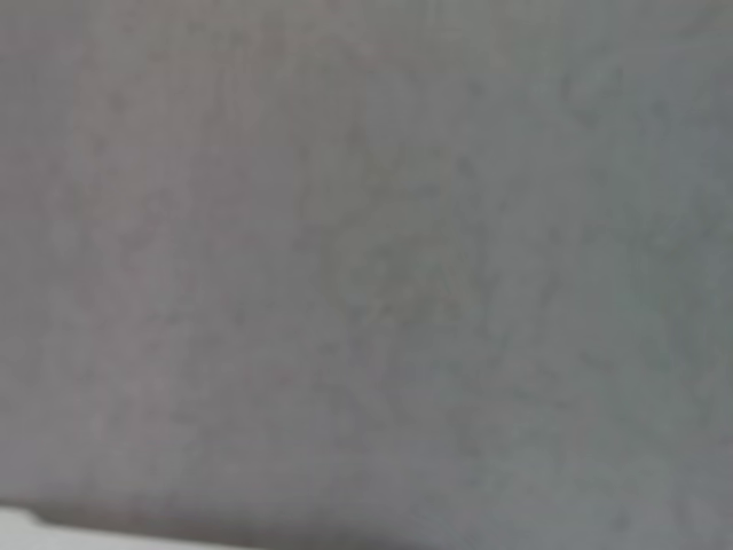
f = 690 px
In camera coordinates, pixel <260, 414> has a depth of 60.6 cm.
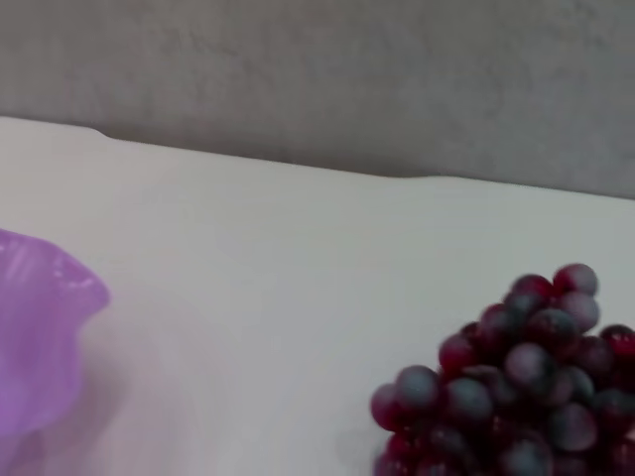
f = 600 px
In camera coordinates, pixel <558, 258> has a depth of 42.8 cm.
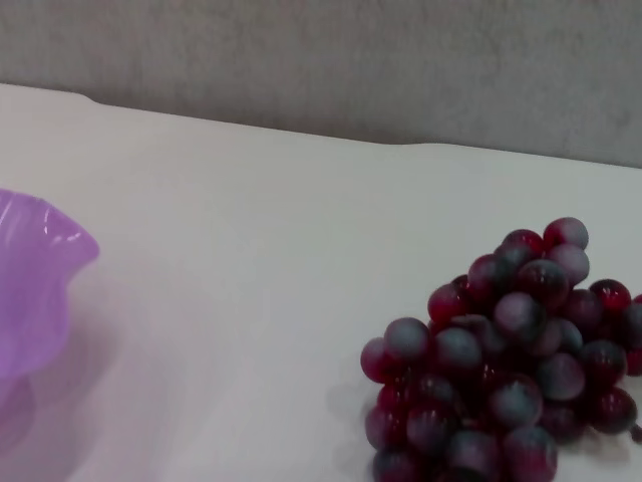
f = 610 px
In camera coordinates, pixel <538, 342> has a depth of 21.2 cm.
